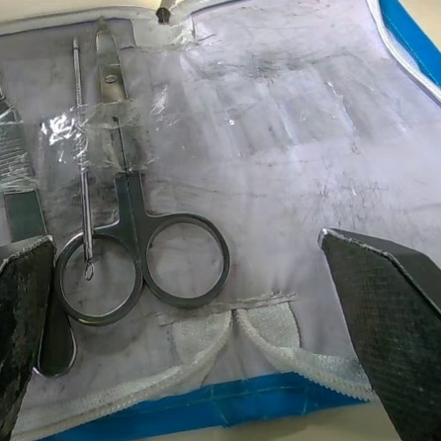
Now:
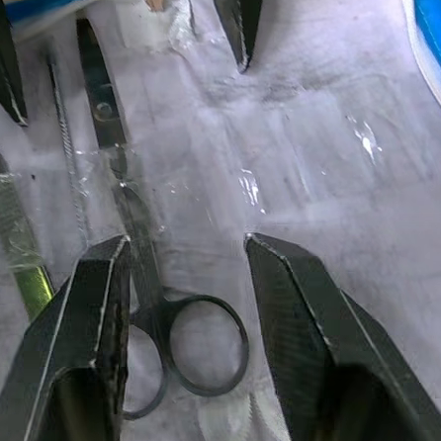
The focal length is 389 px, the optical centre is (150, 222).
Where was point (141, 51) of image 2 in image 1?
[149, 50]
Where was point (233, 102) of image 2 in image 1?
[225, 75]
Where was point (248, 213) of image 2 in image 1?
[235, 154]
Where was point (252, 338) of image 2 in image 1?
[235, 258]
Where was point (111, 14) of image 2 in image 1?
[127, 26]
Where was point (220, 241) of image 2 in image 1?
[206, 174]
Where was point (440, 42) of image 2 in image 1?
[411, 40]
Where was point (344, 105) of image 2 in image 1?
[326, 80]
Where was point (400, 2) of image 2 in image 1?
[372, 16]
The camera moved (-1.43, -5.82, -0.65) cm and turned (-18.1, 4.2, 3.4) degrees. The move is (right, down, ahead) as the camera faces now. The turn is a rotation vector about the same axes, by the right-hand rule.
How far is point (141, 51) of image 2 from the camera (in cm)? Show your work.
In image 1: (149, 50)
Lens distortion: small
With the camera's turn undone = (149, 50) rotated by (18.1, -4.2, -3.4) degrees = (100, -128)
Shift in y = -128 − 51 = -179 px
Pixels from centre = -128 − 222 = -350 px
Depth = (focal length × move down − pixels from centre × move ahead) ÷ shift = (389 × (-5.82) − (-350) × (-0.65)) ÷ (-179) = (-2263.98 − 227.5) ÷ (-179) = -2491.48 ÷ (-179) = 13.9 cm
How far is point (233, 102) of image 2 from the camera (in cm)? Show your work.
In image 1: (225, 75)
Lens distortion: small
With the camera's turn undone = (225, 75) rotated by (18.1, -4.2, -3.4) degrees = (193, -92)
Shift in y = -92 − 102 = -194 px
Pixels from centre = -92 − 222 = -314 px
Depth = (focal length × move down − pixels from centre × move ahead) ÷ shift = (389 × (-5.82) − (-314) × (-0.65)) ÷ (-194) = (-2263.98 − 204.1) ÷ (-194) = -2468.08 ÷ (-194) = 12.7 cm
